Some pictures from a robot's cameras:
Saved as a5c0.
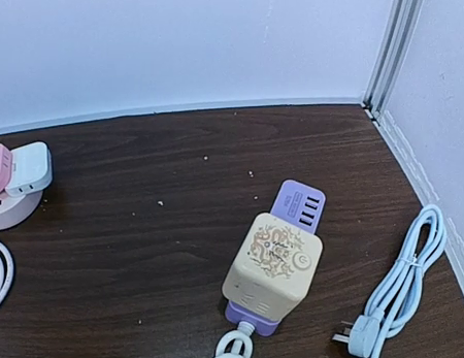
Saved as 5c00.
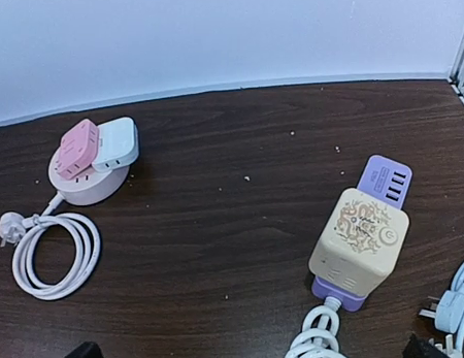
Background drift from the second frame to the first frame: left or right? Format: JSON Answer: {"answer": "left"}
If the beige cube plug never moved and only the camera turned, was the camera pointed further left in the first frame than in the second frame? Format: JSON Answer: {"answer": "no"}
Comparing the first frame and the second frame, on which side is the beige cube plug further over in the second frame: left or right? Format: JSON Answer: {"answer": "right"}
